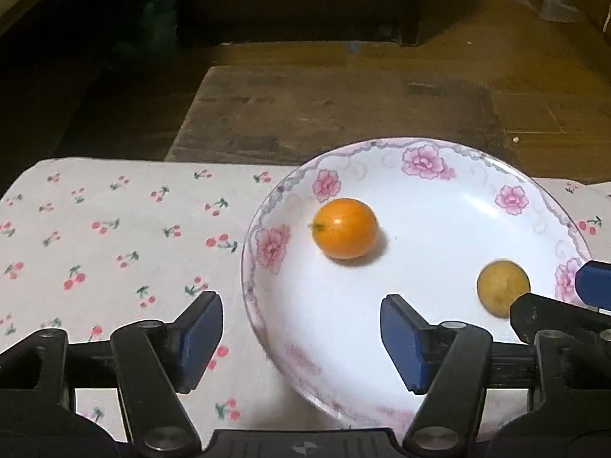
Compared with the left side of the image, does the right side show more or less of the white floral plate located at (452, 210)?

more

Someone sharing the camera's viewpoint is told to glance toward the white floral plate located at (452, 210). With 12 o'clock straight ahead, should they glance nearer 3 o'clock or 9 o'clock?

3 o'clock

Say the cherry-print cloth located at (86, 249) is blown leftward. Does it drift toward the edge or the middle of the image?

the edge

Pulling the cherry-print cloth located at (86, 249) to centre it in the picture: is the leading edge its right or left side?

right

